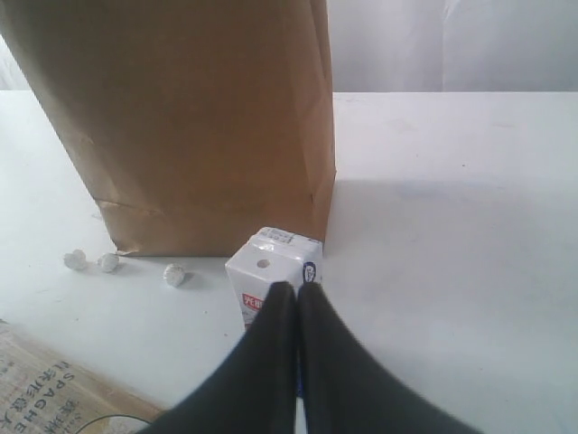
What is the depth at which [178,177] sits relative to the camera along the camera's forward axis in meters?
0.345

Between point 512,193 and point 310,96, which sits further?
point 512,193

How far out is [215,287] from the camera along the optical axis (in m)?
0.379

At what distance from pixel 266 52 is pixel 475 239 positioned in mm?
248

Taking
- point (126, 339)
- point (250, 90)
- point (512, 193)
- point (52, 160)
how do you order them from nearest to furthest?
point (250, 90), point (126, 339), point (512, 193), point (52, 160)

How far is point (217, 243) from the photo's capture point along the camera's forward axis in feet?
1.289

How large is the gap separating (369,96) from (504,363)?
0.497 meters

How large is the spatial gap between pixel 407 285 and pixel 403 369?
78 mm

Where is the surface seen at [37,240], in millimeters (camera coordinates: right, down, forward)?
(-263, 45, 471)

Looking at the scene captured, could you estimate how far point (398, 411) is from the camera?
0.212ft

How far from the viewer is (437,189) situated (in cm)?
46.4

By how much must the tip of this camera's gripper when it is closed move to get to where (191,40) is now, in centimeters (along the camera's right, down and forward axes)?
(-5.8, -12.7, 15.0)

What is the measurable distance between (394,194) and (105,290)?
0.293 meters

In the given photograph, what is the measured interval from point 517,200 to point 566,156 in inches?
4.25

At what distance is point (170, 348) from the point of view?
1.088 ft

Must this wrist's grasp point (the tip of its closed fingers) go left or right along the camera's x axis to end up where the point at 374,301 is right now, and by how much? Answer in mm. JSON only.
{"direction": "right", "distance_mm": 67}

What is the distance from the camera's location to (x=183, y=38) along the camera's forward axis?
270 mm

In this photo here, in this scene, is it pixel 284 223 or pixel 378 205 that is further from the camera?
pixel 378 205

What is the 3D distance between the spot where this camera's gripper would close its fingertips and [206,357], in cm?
22.4

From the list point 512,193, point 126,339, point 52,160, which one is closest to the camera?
point 126,339

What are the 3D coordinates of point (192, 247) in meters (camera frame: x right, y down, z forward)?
(-0.086, 0.044, 0.400)

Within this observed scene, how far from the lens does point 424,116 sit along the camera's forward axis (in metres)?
0.618

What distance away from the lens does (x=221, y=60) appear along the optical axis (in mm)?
276

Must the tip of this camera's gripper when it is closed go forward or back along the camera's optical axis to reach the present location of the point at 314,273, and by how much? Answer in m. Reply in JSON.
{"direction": "forward", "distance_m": 0.155}

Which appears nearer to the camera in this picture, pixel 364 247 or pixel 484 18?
pixel 364 247

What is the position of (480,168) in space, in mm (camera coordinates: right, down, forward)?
(210, -32, 488)

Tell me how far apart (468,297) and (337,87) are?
562 mm
